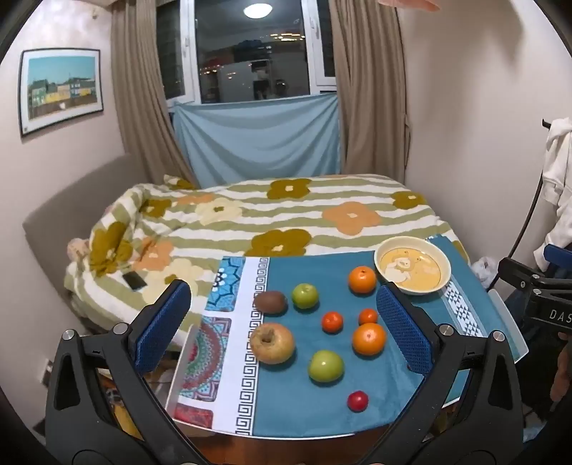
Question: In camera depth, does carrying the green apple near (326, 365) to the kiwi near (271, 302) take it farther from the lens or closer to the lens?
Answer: farther

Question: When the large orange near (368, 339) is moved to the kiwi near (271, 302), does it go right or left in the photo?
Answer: left

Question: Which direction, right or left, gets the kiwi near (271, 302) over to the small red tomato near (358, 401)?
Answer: right

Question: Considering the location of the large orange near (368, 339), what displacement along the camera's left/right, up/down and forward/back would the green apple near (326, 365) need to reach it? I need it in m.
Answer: right: 0.073 metres / up: 0.019 metres / forward: 0.033 metres

